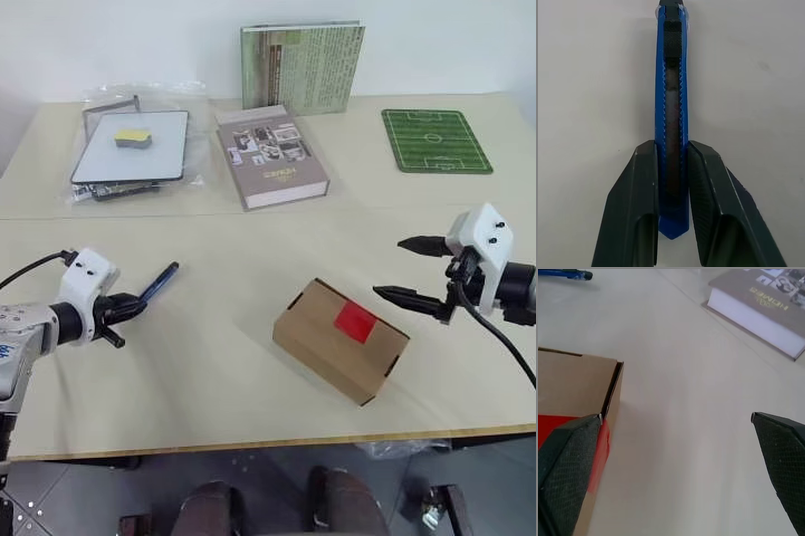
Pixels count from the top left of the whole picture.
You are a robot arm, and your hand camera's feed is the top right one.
### What is the depth value of the cutter seen at (671, 83)? No need to be exact.
0.10 m

### Along the viewing direction, how far away is the spot at pixel (570, 198)? No need to be exact.
0.09 m

### Where along the depth axis is the spot at pixel (663, 131), counting from the camera? No need to be exact.
0.09 m

### Give me the depth of the spot at pixel (546, 164). No need to be exact.
0.10 m

### From where this photo was taken, how far away is the spot at pixel (675, 32)? No need to be exact.
0.10 m

